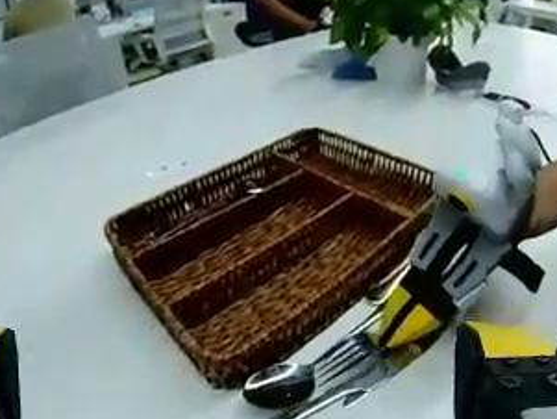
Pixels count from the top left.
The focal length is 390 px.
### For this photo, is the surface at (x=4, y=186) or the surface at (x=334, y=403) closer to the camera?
the surface at (x=334, y=403)

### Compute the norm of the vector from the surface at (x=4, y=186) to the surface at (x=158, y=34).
230 cm

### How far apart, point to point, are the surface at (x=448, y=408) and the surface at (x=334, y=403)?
10 cm

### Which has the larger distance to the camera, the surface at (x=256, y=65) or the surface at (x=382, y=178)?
the surface at (x=256, y=65)

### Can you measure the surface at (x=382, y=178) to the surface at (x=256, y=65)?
75 cm

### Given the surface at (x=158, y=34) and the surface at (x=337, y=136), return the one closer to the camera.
the surface at (x=337, y=136)

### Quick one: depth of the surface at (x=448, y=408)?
27 cm

